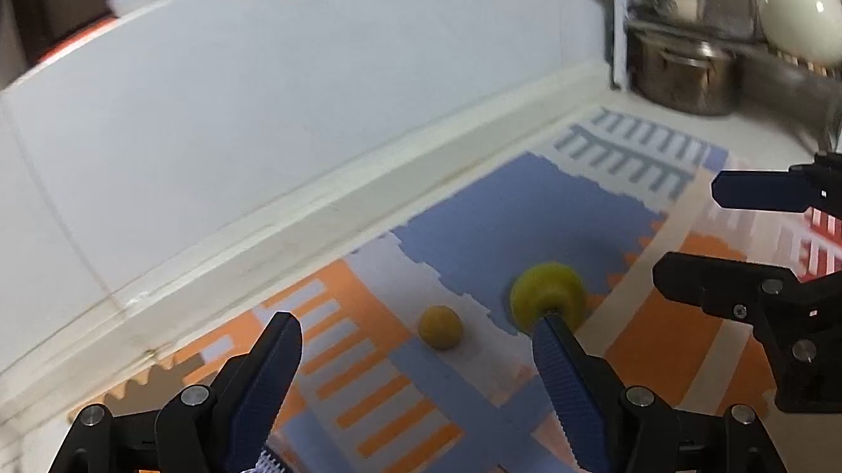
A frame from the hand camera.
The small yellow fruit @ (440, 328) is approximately 30 mm in width.
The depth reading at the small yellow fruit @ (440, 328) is 233 mm.
